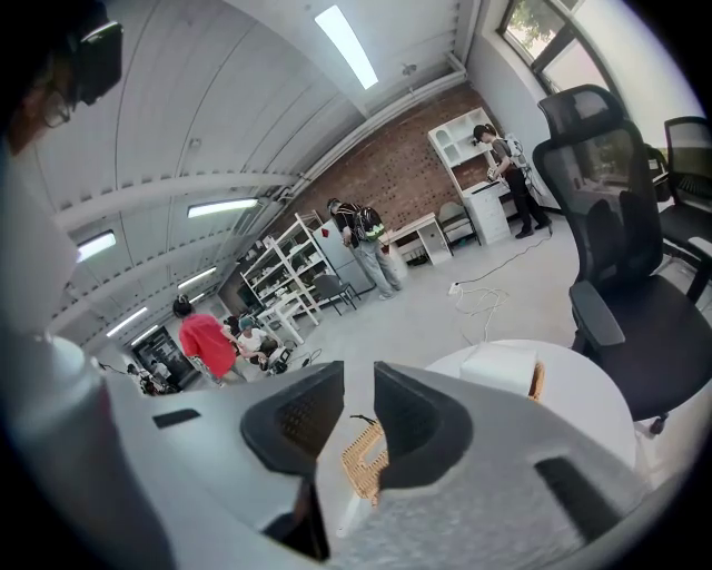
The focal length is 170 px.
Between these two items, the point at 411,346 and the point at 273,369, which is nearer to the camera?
the point at 411,346

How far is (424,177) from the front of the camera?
8.586 feet

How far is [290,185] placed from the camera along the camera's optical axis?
3.338 metres

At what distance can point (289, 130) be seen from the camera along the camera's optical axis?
194.0 centimetres

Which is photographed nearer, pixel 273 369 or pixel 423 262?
pixel 273 369

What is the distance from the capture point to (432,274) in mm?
2450

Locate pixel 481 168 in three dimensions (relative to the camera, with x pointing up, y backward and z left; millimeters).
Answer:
(1927, -2160, -2145)

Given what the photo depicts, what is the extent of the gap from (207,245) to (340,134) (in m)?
4.052

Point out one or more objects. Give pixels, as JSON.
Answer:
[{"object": "black office chair", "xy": [623, 257]}]

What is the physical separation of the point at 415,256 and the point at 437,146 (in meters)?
1.993

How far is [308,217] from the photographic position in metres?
3.447

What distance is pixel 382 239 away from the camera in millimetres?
2951

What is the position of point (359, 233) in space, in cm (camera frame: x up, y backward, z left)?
(62.5, -214.6, -5.0)

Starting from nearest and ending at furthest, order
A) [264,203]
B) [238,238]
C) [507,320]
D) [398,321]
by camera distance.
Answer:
[507,320] → [398,321] → [264,203] → [238,238]

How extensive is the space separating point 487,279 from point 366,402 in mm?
1695

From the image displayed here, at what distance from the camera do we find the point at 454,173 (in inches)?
93.57

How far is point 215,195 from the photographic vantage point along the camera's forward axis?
2.210 meters

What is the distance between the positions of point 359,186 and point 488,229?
8.003 ft
